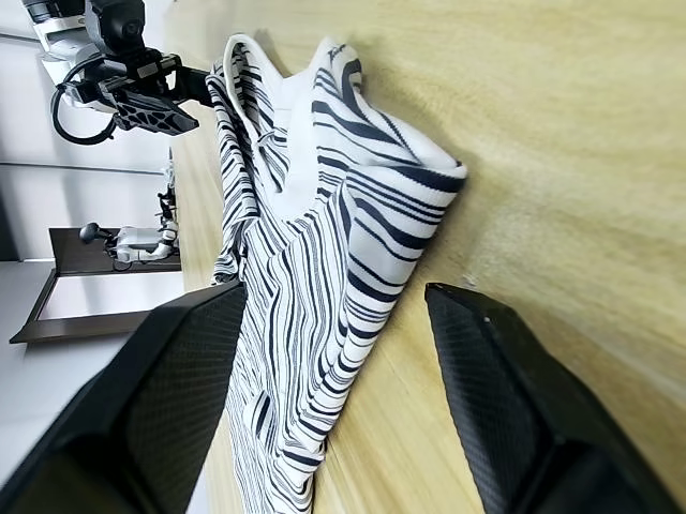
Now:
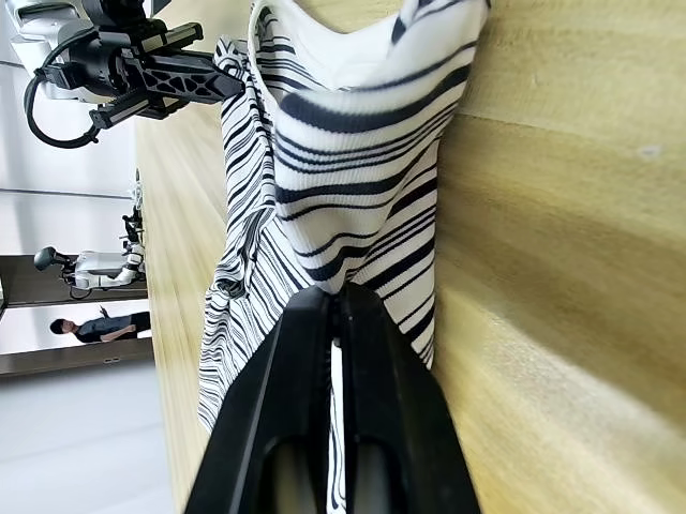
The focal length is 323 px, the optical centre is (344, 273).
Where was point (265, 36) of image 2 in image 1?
[243, 62]
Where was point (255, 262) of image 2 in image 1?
[246, 258]
